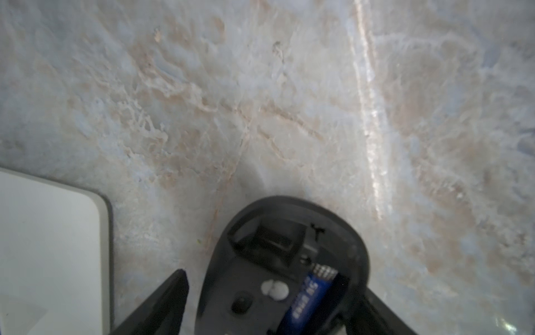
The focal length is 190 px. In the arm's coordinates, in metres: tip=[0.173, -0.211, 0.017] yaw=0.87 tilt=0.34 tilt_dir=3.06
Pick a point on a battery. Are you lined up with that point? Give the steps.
Battery: pixel (316, 284)
Going straight down, the gripper lands at: (263, 276)
Gap right in the picture ≈ 0.023 m
Gap up in the picture ≈ 0.018 m (measured parallel to the ground, though from here the point appears below the landing spot)
Picture right, in the arm's axes = (cos(yaw), sin(yaw)) = (cos(0.87), sin(0.87)) = (0.645, 0.764)
Picture up, in the arm's axes = (-sin(yaw), cos(yaw)) = (-0.764, 0.645)
Move = gap right · picture right + gap up · picture up = 0.023 · (0.645, 0.764) + 0.018 · (-0.764, 0.645) = (0.001, 0.029) m
Target = tip + move = (0.173, -0.211) + (0.001, 0.029) = (0.174, -0.182) m
Distance to move = √(0.001² + 0.029²) = 0.029 m
Lined up (within 0.02 m)? 0.029 ≥ 0.02, so no
